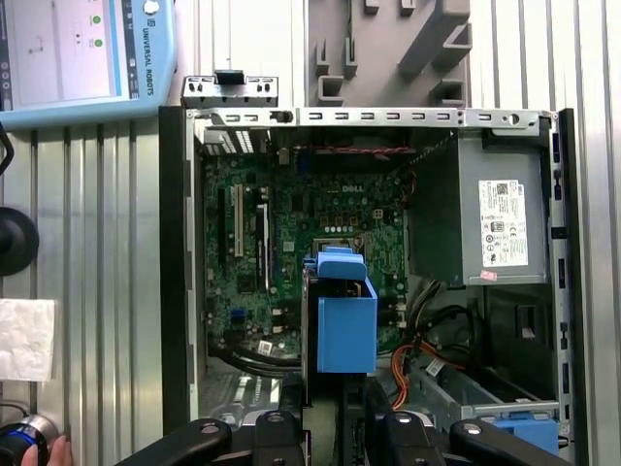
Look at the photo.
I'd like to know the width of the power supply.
0.148m wide.
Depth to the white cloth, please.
Its depth is about 0.455m.
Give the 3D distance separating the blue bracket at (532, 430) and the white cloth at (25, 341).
0.550m or so.
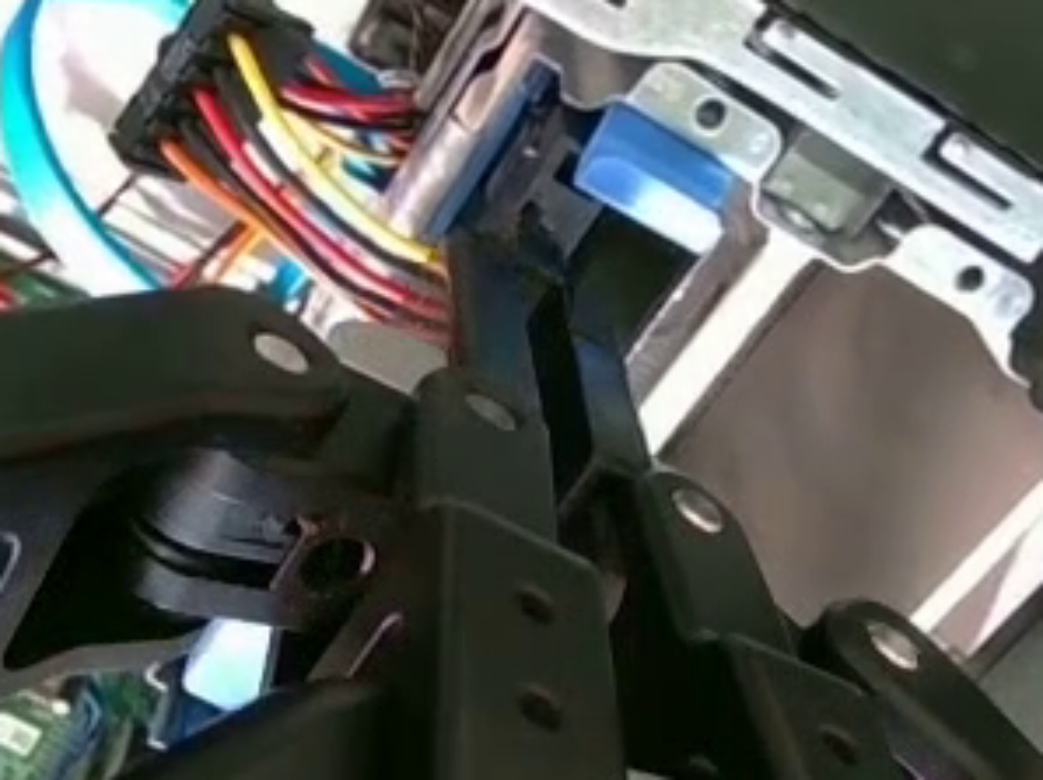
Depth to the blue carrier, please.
Its depth is about 0.149m.
